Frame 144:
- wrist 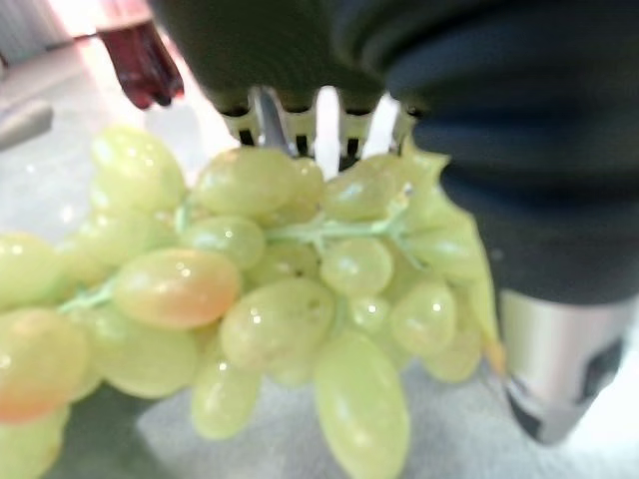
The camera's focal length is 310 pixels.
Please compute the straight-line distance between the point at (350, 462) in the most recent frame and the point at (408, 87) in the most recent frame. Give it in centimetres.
9.0 centimetres.
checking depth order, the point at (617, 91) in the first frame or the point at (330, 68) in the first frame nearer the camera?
The point at (617, 91) in the first frame.
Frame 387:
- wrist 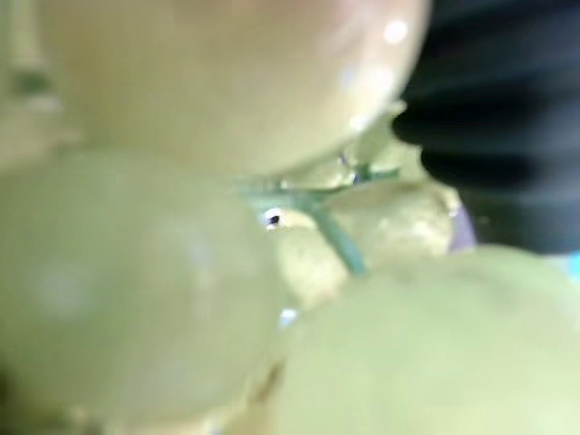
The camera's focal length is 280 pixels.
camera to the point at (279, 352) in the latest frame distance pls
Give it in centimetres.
9.5 centimetres.
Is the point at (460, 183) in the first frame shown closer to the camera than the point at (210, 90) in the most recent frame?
Yes.
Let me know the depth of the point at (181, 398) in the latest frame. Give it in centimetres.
10.6 centimetres.
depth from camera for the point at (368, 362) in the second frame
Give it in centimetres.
8.9 centimetres.
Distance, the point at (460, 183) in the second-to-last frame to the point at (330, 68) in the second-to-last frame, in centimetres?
4.5 centimetres.
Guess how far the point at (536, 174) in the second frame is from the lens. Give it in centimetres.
9.4 centimetres.
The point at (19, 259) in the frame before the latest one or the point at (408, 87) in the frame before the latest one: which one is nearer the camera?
The point at (408, 87) in the frame before the latest one.
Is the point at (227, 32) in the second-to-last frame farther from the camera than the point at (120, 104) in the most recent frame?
No.
